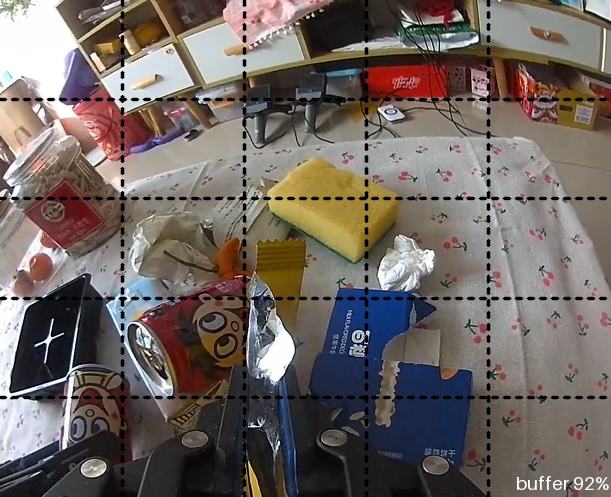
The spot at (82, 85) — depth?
101.7 cm
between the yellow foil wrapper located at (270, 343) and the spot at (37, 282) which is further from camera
the spot at (37, 282)
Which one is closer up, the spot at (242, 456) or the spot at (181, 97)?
the spot at (242, 456)
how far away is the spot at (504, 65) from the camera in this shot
80.6 cm
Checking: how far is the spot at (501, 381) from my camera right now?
16.1 cm
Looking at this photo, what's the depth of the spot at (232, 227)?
26.4 cm
